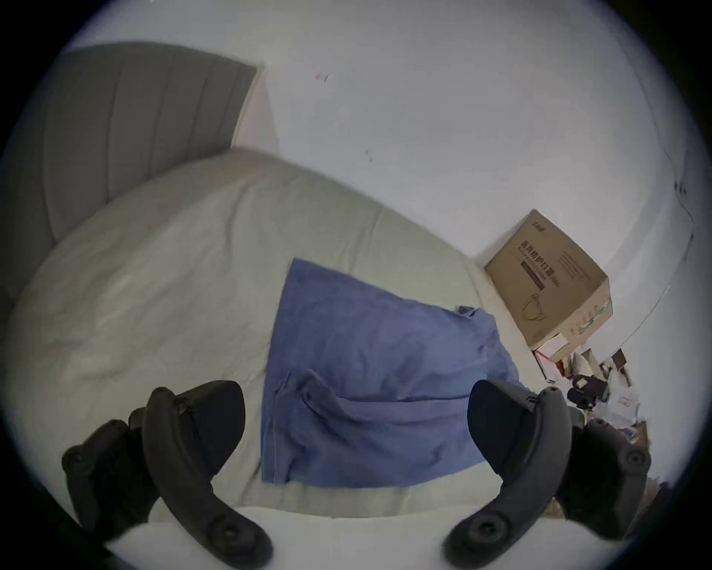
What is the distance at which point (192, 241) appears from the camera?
0.936ft

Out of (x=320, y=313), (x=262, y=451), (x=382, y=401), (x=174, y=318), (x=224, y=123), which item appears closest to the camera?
(x=262, y=451)

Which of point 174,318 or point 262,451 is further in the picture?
point 174,318

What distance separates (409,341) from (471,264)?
0.858 metres

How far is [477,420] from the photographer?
6.9 cm

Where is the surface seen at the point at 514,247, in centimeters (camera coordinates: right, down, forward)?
(90.8, -22.2, 97.7)

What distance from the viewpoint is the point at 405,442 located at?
0.768 feet

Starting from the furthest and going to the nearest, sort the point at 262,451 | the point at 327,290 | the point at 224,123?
the point at 224,123, the point at 327,290, the point at 262,451

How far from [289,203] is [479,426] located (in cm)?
57.9

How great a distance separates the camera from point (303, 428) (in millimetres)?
198

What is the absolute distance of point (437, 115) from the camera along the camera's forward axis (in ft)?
2.117

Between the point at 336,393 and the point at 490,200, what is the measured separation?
111.9 cm

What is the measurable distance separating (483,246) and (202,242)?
1279 millimetres

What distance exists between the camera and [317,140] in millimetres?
739

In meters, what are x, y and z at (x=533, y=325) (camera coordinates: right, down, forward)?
(0.815, 0.181, 0.739)

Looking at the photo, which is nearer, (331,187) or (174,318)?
(174,318)

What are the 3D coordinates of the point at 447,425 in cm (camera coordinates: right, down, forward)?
(15.2, 23.1, 28.0)

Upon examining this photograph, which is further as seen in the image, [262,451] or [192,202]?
[192,202]

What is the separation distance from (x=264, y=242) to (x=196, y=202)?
0.651 ft

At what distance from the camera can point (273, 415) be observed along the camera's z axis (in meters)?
0.193

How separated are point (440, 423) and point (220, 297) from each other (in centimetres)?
38.7

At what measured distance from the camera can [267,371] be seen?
225 millimetres

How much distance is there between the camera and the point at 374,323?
1.204 feet
